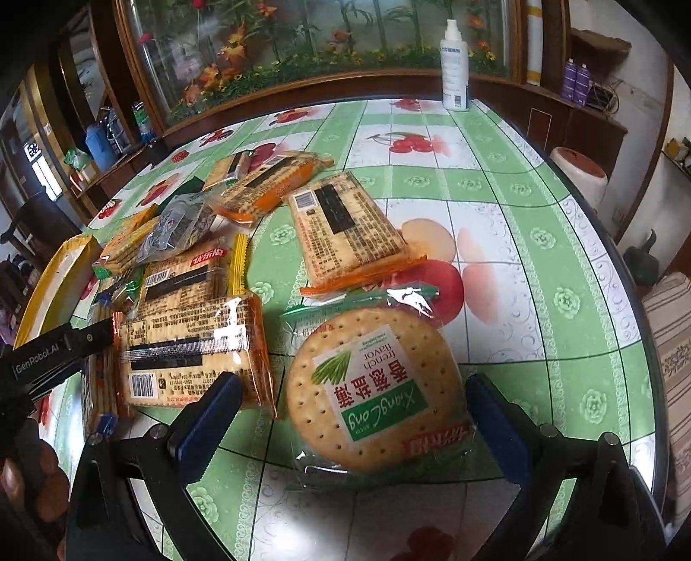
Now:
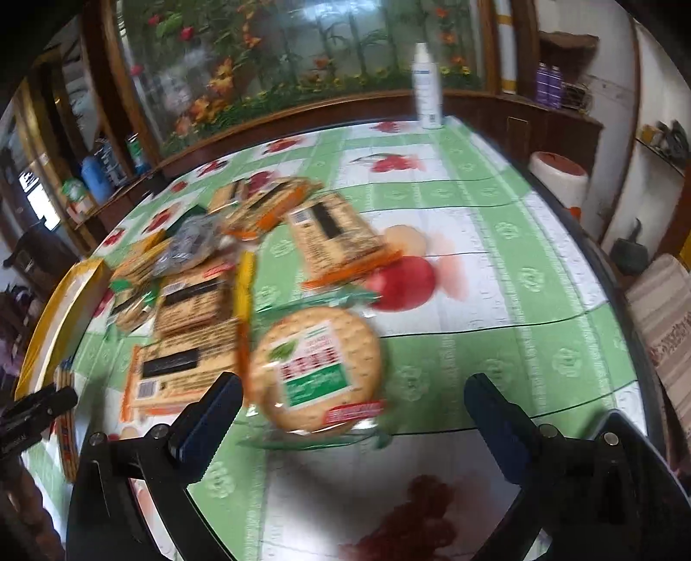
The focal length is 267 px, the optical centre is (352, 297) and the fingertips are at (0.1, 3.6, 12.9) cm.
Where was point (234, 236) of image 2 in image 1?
[228, 217]
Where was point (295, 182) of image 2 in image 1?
[302, 157]
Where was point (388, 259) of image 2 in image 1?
[409, 264]
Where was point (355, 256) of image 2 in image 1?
[368, 258]
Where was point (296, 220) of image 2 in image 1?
[300, 204]
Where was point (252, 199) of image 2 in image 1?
[252, 174]
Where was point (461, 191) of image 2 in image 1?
[490, 184]
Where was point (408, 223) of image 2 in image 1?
[432, 217]
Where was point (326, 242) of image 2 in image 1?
[334, 236]
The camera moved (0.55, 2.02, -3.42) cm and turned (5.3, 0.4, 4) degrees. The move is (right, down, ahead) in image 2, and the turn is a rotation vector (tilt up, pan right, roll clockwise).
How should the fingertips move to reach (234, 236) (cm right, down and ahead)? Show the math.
Match in image 1: (228, 217)
Lens distortion: large, but it has little effect on this depth
Without the rotation = (228, 217) rotated by (-5.3, -0.4, -4) degrees = (224, 252)
Parallax in y = 252 - 236 = 16 px
Pixels from centre = 252 - 297 = -45 px
Depth = (focal length * move down - pixels from centre * move ahead) / parallax = (267 * 2.02 - (-45) * (-3.42)) / 16 = (539.34 - 153.9) / 16 = 385.44 / 16 = 24.1 cm
Right of the camera ~ -11.7 cm
Down from the camera ~ -6.0 cm
Offset = (right, down, depth) - fingertips = (-11.7, -6.0, 24.1) - (0.1, 3.6, 12.9) = (-11.8, -9.6, 11.2) cm
Between the fingers? no
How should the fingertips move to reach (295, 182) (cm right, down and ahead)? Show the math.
Match in image 1: (302, 157)
Lens distortion: too large to triangulate
Depth by eye ~ 29.0 cm
Right of the camera ~ -6.8 cm
Down from the camera ~ -13.6 cm
Offset = (right, down, depth) - fingertips = (-6.8, -13.6, 29.0) - (0.1, 3.6, 12.9) = (-6.9, -17.2, 16.1) cm
Between the fingers? no
